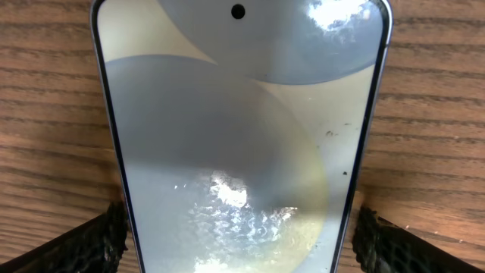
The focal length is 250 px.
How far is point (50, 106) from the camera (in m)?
0.08
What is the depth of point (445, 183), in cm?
8.9
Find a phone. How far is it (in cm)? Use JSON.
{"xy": [241, 78], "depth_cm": 7.4}
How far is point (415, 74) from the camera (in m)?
0.07
